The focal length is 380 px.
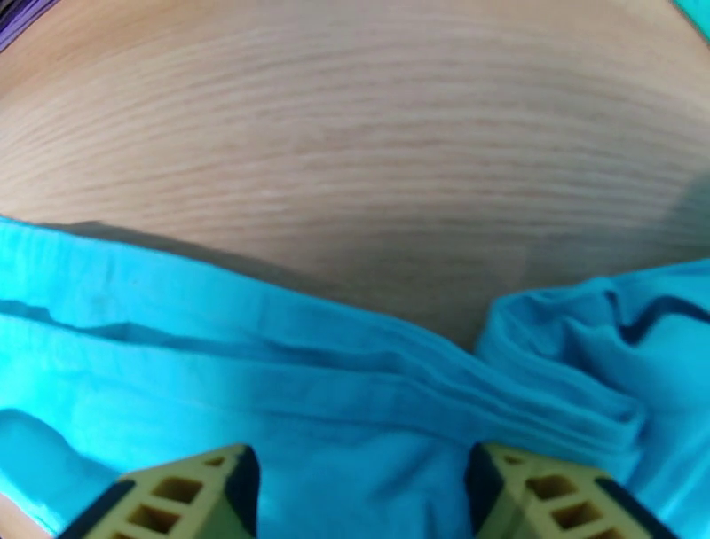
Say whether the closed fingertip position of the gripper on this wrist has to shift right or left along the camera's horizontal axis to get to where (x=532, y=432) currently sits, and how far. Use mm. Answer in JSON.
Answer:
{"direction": "right", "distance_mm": 43}

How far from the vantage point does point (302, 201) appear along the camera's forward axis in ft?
0.340

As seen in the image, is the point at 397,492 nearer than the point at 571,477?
No

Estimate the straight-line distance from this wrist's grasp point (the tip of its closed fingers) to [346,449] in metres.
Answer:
0.013

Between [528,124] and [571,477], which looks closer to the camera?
[571,477]

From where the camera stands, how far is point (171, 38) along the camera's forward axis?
0.340 feet

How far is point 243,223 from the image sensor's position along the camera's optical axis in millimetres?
105

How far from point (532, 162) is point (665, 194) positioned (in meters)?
0.059

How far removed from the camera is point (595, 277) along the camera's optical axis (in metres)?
0.099

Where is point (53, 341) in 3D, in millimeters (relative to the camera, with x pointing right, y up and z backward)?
(-121, -25, -103)

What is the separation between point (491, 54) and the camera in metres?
0.099

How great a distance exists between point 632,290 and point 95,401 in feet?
0.621

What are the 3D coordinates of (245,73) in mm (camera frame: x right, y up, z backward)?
(-39, 67, -103)

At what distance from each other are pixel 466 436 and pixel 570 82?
11.9 centimetres

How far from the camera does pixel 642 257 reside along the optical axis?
0.099 m

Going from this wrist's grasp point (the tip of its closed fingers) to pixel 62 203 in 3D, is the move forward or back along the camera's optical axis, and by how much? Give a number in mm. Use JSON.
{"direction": "forward", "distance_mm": 18}

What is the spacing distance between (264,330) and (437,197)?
61 mm

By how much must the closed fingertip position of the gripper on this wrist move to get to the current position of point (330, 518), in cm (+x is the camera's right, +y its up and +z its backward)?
(-1.3, -2.5, -0.8)

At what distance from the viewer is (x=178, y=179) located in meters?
0.105

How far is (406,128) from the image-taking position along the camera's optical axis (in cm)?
10.1

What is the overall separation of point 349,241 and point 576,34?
0.383 ft

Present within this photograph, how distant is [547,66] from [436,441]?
0.125 meters

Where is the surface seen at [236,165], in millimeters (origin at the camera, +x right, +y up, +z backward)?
(-39, 34, -104)

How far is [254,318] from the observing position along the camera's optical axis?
10.1 cm
